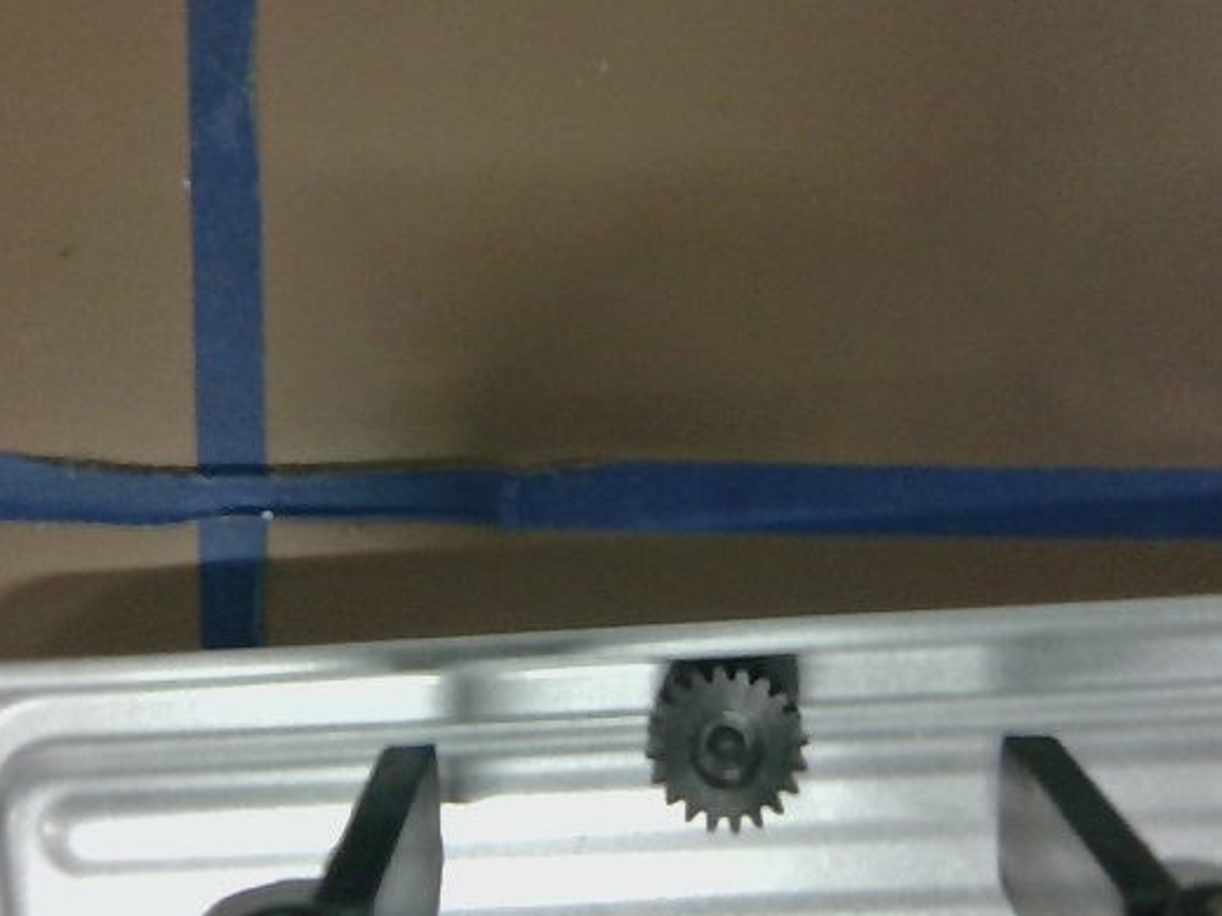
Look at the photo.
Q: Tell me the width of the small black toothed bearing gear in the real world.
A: The small black toothed bearing gear: about 20 mm.
